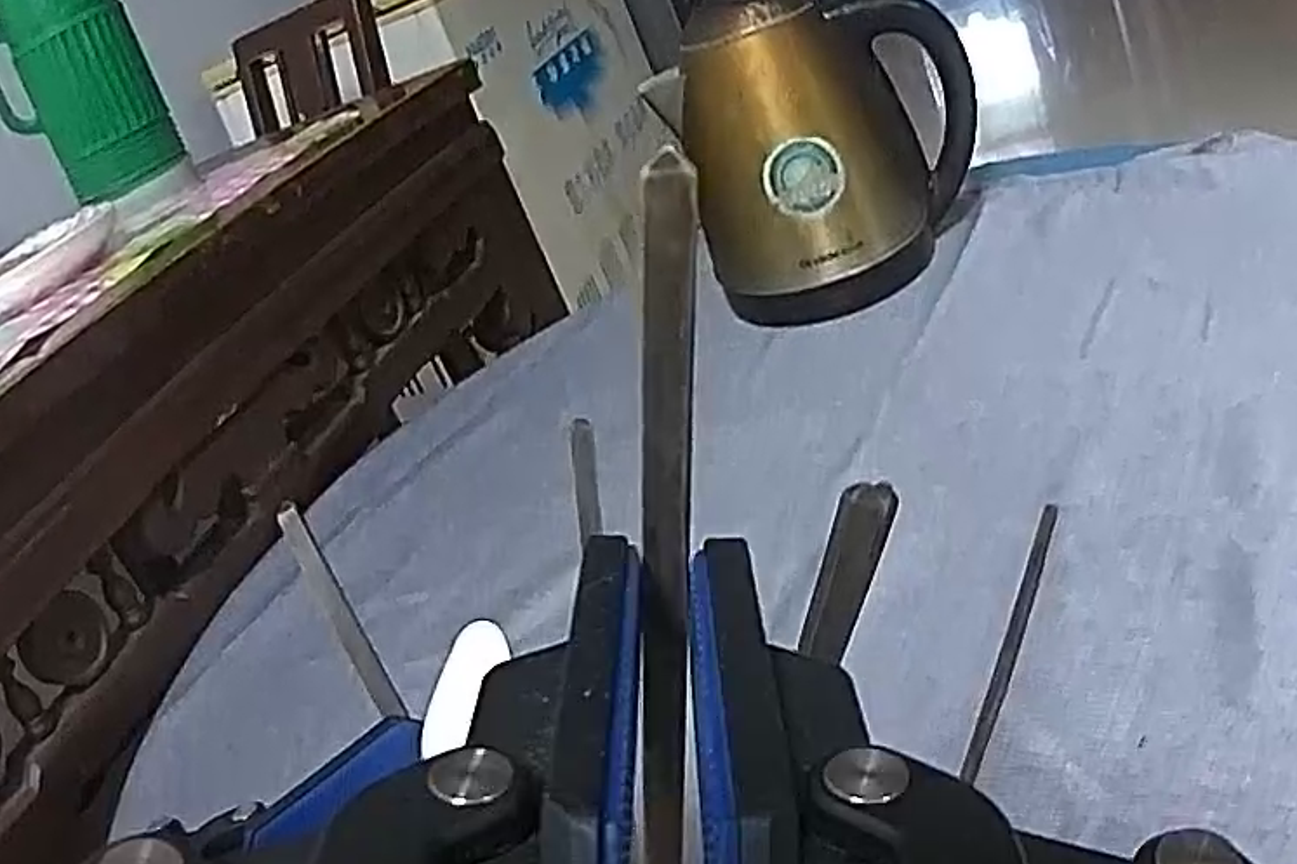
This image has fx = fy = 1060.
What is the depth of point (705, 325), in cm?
76.1
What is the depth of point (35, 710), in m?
0.509
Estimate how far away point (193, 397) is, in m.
0.687
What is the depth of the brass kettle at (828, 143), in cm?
70.8
